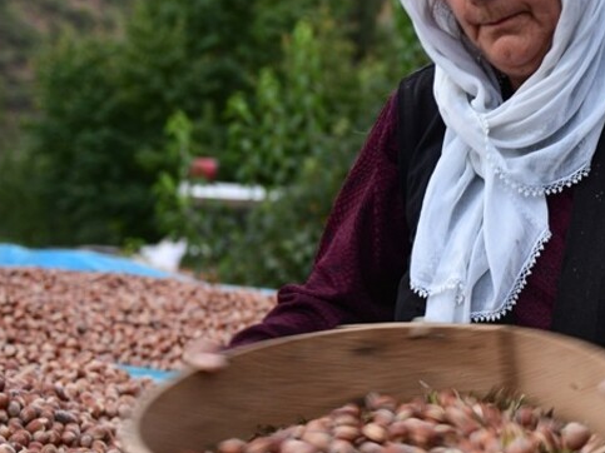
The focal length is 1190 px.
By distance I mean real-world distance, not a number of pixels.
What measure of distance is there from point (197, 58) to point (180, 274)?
46.0ft

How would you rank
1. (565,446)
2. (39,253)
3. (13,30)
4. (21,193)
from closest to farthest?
(565,446) → (39,253) → (21,193) → (13,30)

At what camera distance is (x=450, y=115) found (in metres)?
2.12

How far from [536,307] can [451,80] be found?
17.6 inches

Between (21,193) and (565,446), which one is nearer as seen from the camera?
(565,446)

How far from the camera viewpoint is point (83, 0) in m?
28.2

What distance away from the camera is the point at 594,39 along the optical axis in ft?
6.43

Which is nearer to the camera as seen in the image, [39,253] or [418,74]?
[418,74]

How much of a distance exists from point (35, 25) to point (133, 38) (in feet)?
18.0

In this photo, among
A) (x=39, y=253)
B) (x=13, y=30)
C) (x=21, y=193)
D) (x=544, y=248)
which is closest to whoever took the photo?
(x=544, y=248)

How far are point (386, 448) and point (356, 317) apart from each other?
0.57 m

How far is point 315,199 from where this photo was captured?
7707mm

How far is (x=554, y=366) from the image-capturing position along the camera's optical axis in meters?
1.81

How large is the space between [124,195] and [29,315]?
1608cm

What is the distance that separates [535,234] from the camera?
6.55 ft

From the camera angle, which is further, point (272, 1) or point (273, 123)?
point (272, 1)

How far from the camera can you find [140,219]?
20419 millimetres

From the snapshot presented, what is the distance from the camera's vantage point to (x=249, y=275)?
777 centimetres

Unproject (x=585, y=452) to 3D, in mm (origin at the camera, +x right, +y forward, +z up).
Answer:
(399, 1653, -321)

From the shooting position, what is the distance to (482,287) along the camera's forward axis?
6.79 feet

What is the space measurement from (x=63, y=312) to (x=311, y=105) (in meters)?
4.34

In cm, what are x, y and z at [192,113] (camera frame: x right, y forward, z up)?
(-178, 2021, 188)

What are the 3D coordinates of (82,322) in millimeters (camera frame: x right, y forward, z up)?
(-756, 4365, -334)
